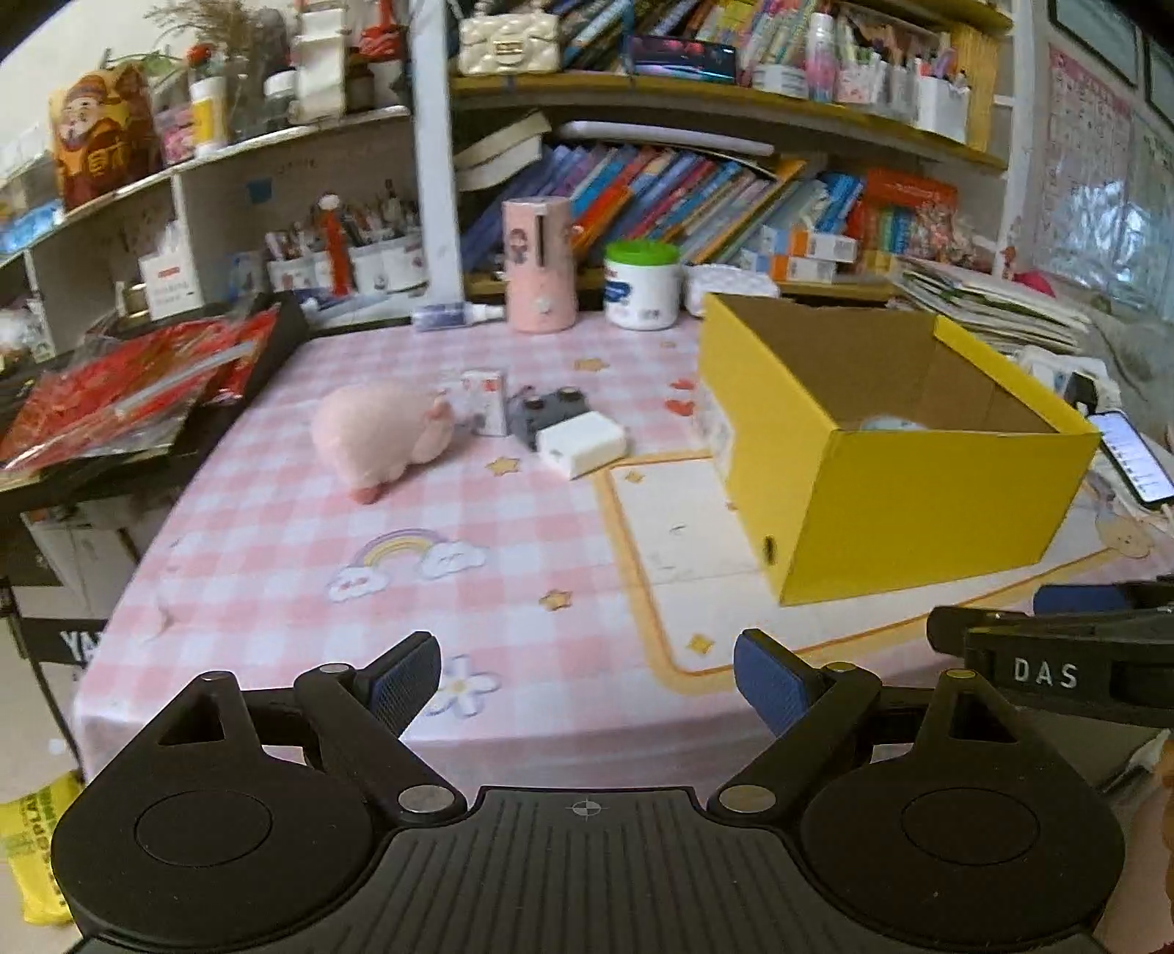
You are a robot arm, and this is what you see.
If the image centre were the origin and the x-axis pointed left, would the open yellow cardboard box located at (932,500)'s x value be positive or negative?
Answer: negative
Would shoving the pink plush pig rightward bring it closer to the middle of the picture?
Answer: yes
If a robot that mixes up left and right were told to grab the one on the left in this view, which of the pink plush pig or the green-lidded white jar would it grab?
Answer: the green-lidded white jar
